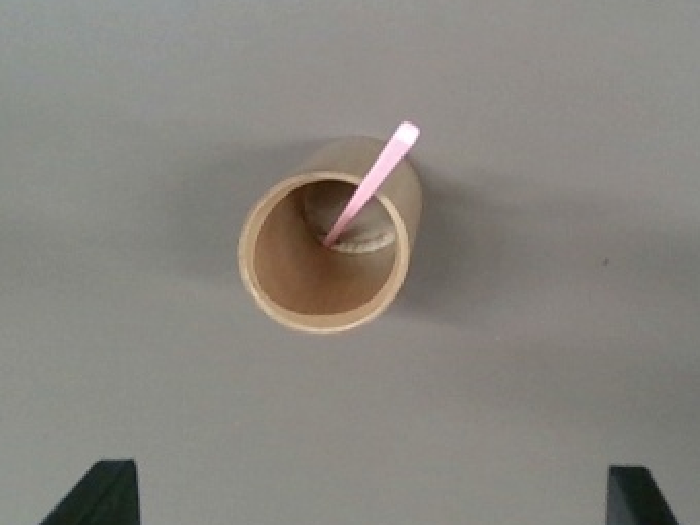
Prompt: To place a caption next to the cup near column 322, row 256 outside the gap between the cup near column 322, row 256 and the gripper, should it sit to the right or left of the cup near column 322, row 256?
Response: left

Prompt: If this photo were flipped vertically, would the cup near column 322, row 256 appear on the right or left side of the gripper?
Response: left

